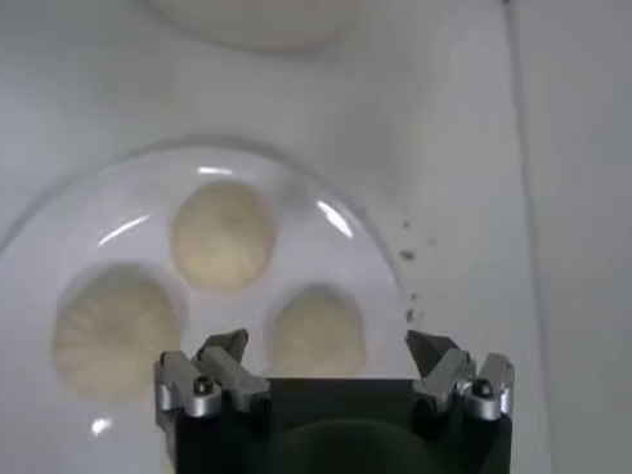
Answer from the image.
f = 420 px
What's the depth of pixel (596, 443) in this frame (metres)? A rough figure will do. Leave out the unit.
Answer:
0.38
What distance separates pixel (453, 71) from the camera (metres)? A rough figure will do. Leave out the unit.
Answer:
0.40
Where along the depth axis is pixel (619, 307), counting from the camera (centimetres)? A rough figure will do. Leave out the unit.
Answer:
37
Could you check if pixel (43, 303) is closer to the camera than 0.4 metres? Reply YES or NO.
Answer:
YES.
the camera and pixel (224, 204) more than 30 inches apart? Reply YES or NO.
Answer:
NO.
